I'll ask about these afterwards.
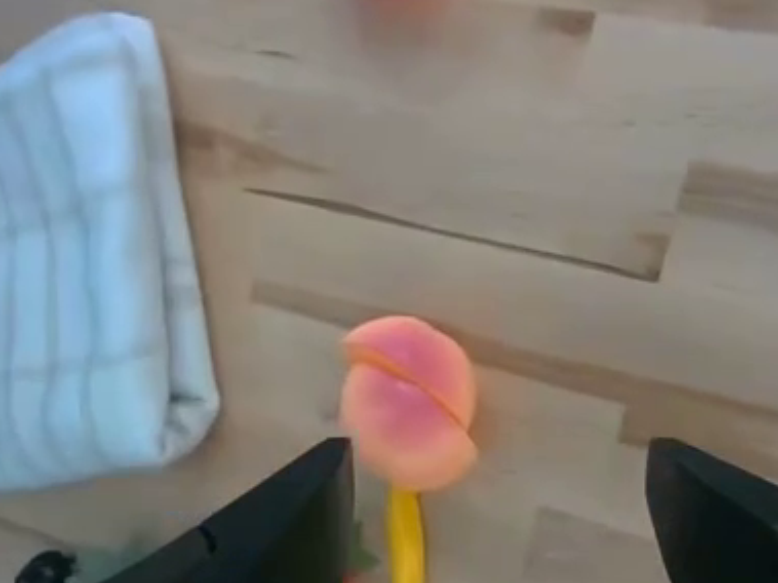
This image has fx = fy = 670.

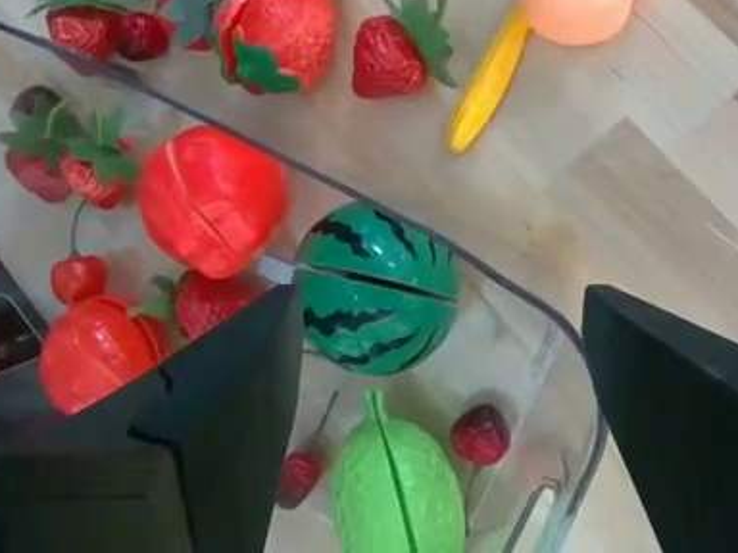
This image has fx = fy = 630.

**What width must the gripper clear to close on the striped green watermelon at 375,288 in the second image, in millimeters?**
about 57 millimeters

